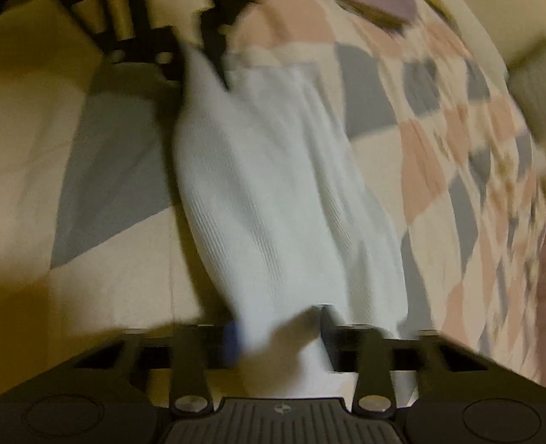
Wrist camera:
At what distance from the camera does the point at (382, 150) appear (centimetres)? 29.6 cm
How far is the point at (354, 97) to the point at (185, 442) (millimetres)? 302 mm
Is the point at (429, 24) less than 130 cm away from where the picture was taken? yes
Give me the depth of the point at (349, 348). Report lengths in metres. 0.091 m
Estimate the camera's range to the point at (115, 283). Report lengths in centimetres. 10.2 cm
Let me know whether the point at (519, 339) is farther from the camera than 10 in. yes
